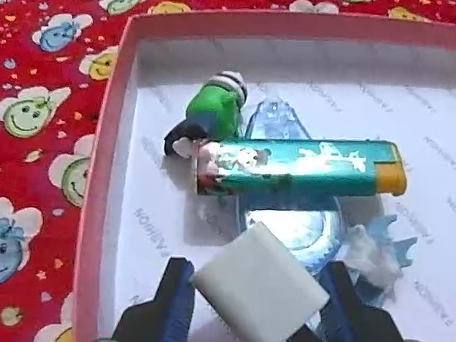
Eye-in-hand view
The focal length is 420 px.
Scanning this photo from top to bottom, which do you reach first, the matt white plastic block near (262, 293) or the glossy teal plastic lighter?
The glossy teal plastic lighter
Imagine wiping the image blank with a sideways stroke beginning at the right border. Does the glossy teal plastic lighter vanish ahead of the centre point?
Yes
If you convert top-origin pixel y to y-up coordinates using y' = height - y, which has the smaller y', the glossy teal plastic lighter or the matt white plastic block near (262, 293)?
The matt white plastic block
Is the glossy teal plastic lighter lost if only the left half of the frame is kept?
Yes
